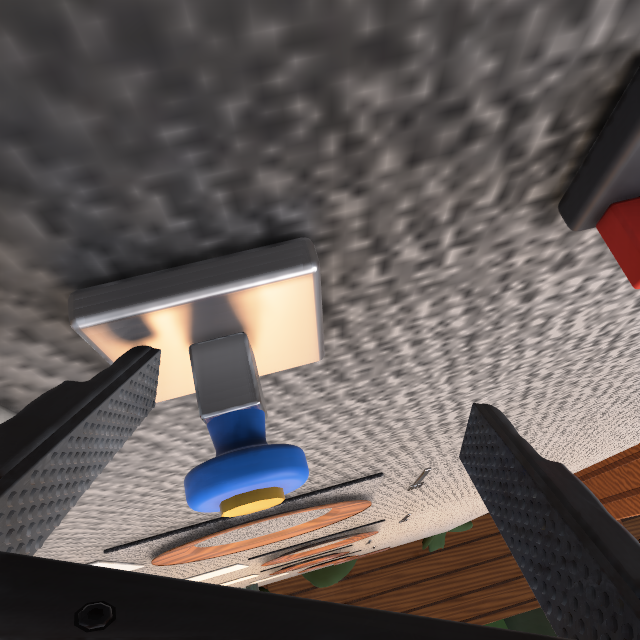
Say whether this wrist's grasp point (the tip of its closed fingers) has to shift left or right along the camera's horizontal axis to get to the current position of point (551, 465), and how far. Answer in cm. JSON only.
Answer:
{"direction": "right", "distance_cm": 7.2}

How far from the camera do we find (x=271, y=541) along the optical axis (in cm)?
100.5

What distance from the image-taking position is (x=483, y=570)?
6.83 m

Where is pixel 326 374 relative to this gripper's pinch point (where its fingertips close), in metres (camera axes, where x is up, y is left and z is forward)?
(-0.002, -0.007, 0.129)

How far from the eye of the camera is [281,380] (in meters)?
0.32

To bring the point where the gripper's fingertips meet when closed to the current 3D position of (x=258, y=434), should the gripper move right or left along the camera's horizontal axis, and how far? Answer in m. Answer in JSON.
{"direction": "left", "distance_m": 0.021}

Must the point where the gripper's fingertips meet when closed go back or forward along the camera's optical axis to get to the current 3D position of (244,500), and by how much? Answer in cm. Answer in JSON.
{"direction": "back", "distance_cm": 2.2}

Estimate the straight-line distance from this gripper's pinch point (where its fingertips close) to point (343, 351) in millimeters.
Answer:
105

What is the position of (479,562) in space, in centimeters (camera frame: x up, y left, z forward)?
(-317.0, -208.5, 687.4)

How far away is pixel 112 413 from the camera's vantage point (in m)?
0.15

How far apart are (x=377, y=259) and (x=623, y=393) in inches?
23.52

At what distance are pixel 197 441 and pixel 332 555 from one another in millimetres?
1943

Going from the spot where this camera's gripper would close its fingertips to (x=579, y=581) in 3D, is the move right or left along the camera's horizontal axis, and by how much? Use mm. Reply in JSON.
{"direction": "right", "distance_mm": 61}

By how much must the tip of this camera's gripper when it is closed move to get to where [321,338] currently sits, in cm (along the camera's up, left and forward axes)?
(2.4, -0.3, 3.5)

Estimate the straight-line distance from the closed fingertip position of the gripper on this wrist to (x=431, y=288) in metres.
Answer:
0.10

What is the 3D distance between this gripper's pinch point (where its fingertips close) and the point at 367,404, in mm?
219

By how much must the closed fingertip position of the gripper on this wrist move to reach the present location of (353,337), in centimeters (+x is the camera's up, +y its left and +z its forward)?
(2.3, -2.1, 8.8)

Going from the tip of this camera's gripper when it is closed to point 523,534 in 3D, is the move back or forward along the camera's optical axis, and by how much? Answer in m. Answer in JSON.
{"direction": "back", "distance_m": 0.059}

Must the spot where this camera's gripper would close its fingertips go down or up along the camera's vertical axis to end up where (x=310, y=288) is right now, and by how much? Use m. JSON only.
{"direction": "up", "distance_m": 0.045}
